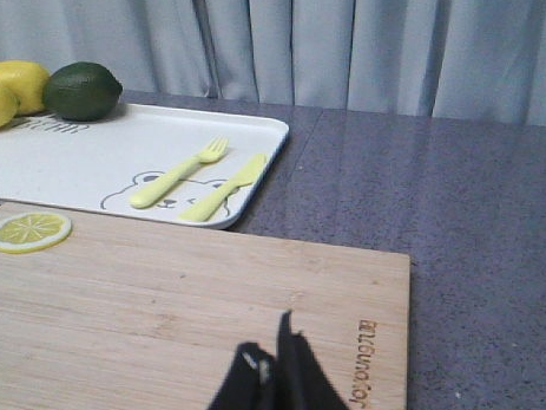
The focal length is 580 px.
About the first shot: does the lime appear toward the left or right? left
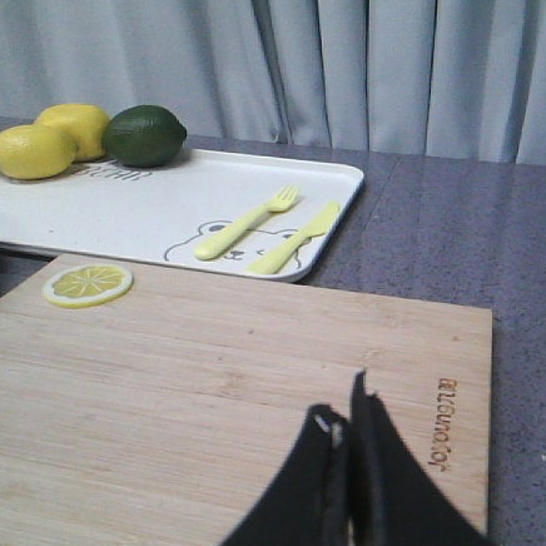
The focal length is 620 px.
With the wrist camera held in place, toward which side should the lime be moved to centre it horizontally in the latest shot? right
